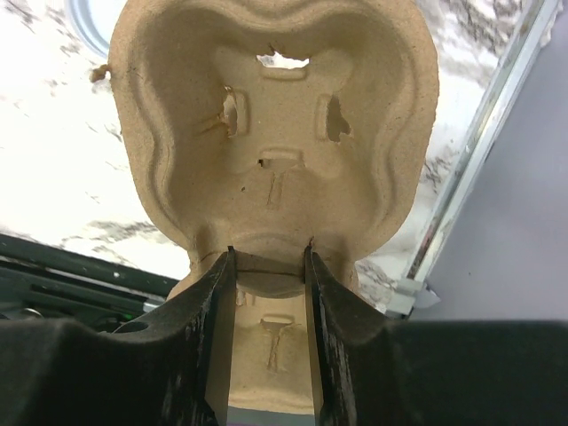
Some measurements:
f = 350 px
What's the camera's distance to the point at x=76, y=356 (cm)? 4.2
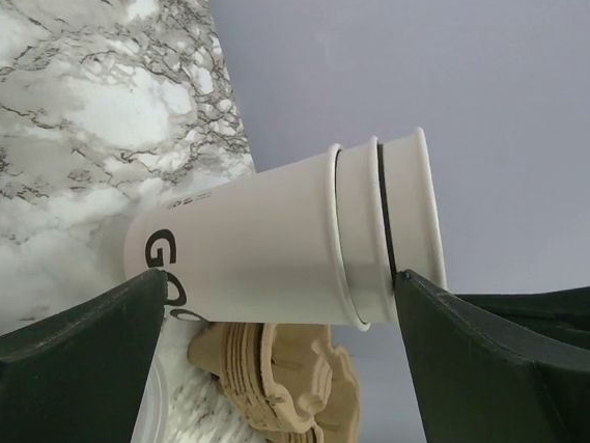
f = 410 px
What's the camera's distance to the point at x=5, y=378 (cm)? 6.7
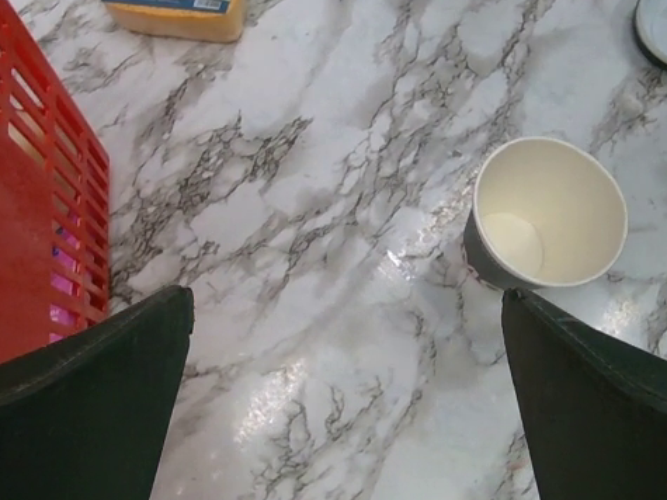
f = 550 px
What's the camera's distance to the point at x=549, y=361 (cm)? 11.1
